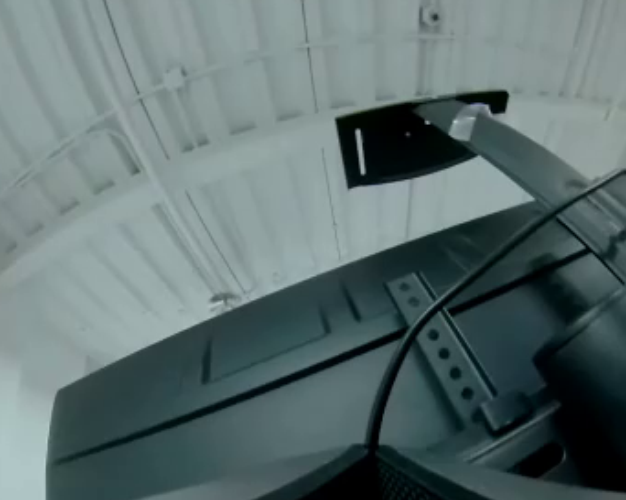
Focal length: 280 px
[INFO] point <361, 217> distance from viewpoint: 187 centimeters
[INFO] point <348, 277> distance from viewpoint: 29 centimeters
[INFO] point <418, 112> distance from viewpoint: 30 centimeters
